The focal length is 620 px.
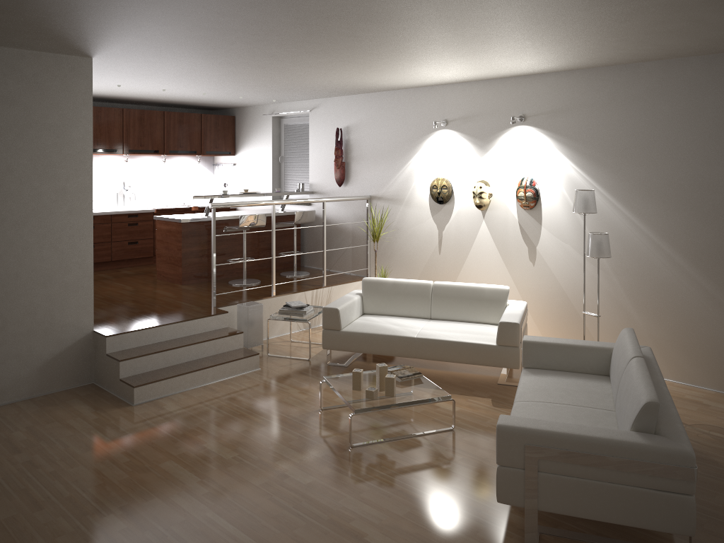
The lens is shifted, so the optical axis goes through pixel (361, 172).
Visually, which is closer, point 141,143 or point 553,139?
point 553,139

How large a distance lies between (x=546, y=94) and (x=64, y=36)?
4.34 meters

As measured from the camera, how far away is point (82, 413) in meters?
4.68

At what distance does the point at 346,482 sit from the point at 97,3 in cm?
314

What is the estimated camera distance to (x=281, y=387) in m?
5.24

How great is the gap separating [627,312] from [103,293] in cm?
544

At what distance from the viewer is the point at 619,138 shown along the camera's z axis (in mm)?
5676

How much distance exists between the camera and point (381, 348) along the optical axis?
5499 mm

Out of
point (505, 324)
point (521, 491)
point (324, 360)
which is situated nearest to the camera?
point (521, 491)

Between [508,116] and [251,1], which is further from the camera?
[508,116]

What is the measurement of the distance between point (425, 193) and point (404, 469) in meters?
3.81

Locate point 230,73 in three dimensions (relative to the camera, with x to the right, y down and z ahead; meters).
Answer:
(-1.32, -0.99, 6.23)

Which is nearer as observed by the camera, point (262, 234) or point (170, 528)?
point (170, 528)

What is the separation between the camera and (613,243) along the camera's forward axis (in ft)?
18.8

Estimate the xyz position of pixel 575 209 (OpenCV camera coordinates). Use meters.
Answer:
(1.84, 0.32, 5.34)

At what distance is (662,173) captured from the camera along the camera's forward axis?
5423mm

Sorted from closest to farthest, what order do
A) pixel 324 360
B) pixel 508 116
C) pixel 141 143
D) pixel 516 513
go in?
pixel 516 513
pixel 324 360
pixel 508 116
pixel 141 143

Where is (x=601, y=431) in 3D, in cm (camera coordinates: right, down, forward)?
(116, 126, 301)

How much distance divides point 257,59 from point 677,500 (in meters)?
4.26

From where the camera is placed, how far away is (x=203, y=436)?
4285 mm

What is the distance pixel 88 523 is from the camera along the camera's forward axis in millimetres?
3240

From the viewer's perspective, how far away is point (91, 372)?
5343mm

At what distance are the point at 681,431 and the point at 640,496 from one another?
38 cm
